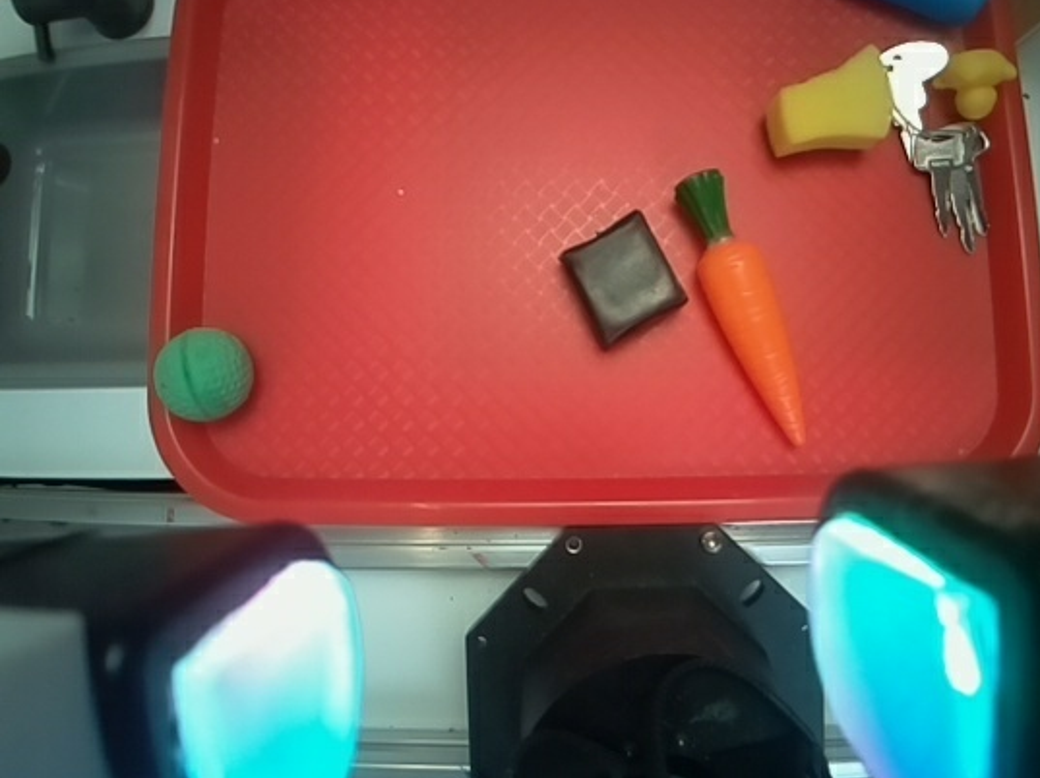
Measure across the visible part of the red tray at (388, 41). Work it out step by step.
Real span: about 40.8 cm
Edges: (159, 209), (1033, 209)
Span in the image = 1033 - 159 = 874 px
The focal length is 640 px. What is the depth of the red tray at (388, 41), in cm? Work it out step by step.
Depth = focal length * real span / span in the image = 640 * 40.8 / 874 = 29.9 cm
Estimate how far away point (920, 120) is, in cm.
30.4
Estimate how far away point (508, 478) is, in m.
0.290
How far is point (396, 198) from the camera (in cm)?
30.1
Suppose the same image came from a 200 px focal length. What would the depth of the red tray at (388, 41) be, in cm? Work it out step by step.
Depth = focal length * real span / span in the image = 200 * 40.8 / 874 = 9.3 cm
